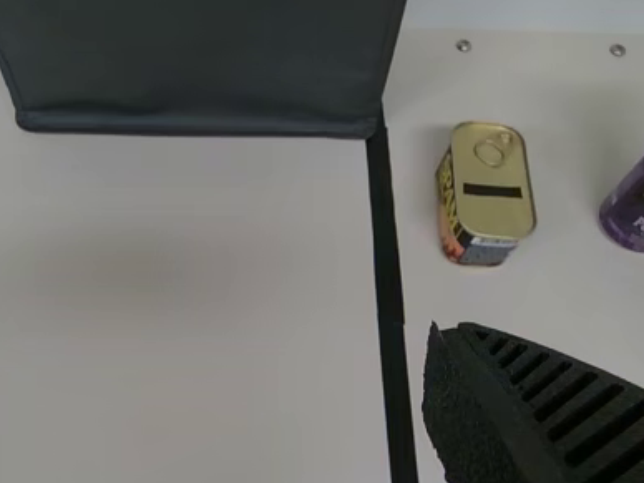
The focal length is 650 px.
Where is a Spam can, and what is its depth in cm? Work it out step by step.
Pixel: (482, 176)
Edge pixels: (482, 123), (489, 264)
Size in the image = √((489 − 482)² + (264 − 123)²) = 141 px
True size ≈ 10.9 cm
Depth = focal length × true size ÷ size in the image = 650 × 10.9 ÷ 141 = 50.2 cm
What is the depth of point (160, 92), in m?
0.508
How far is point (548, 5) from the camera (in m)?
0.582
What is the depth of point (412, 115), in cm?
55.7
